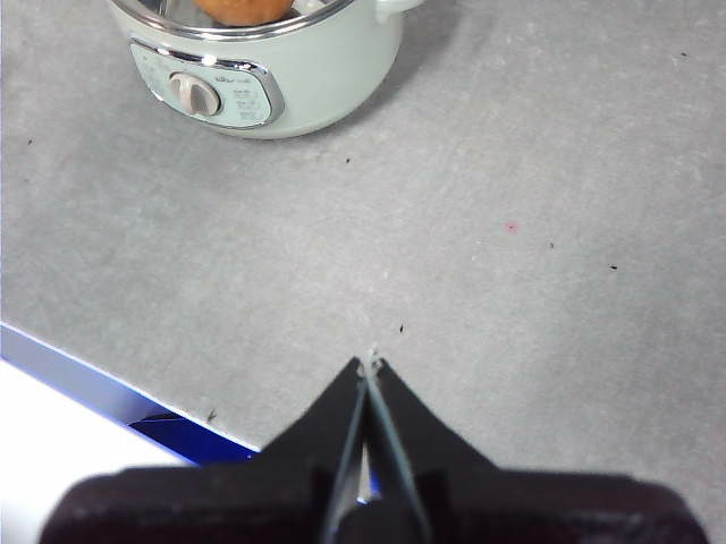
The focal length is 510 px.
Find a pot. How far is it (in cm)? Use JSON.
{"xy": [267, 73], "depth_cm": 37.7}
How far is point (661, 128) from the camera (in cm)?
47.2
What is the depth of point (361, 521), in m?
0.084
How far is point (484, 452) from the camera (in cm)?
38.4
